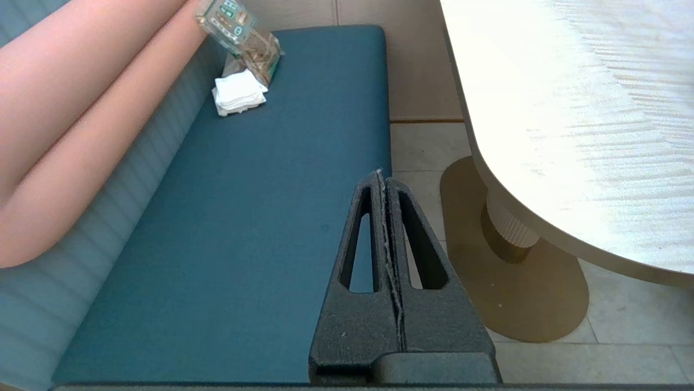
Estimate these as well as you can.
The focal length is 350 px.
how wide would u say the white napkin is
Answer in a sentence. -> The span of the white napkin from edge to edge is 14 centimetres.
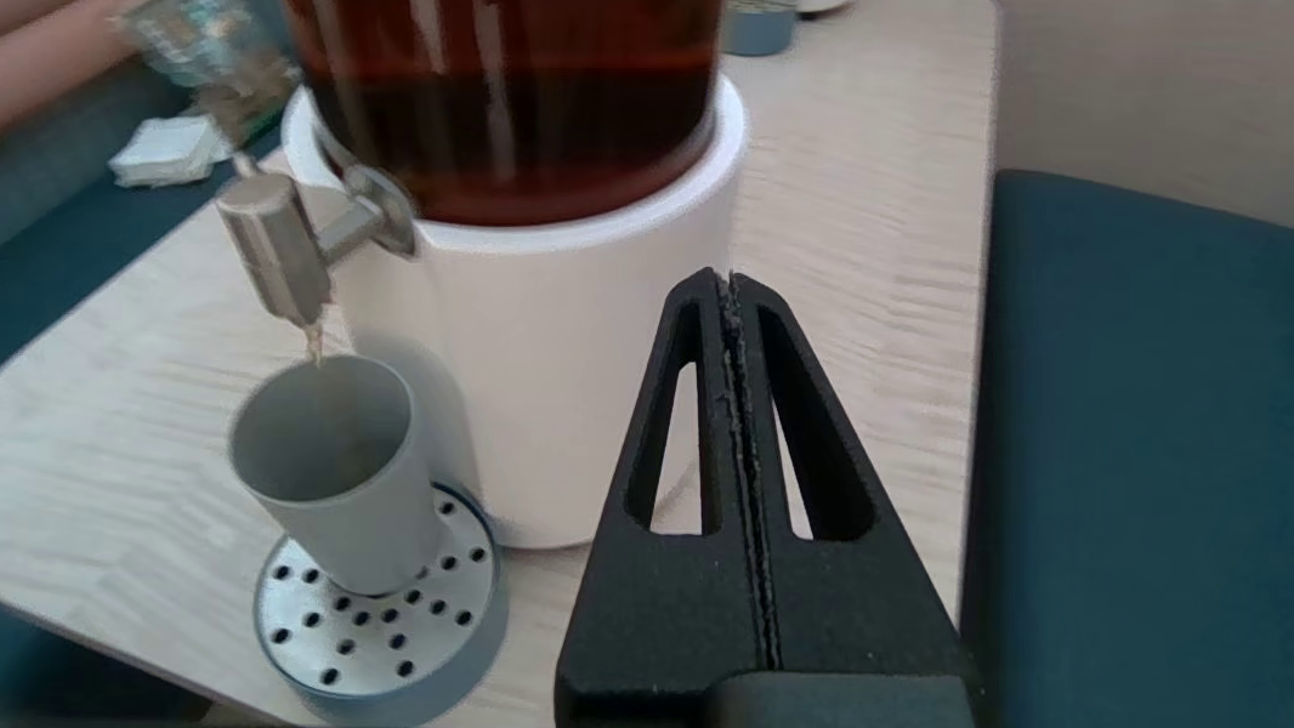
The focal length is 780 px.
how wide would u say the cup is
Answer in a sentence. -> The span of the cup from edge to edge is 7 centimetres.
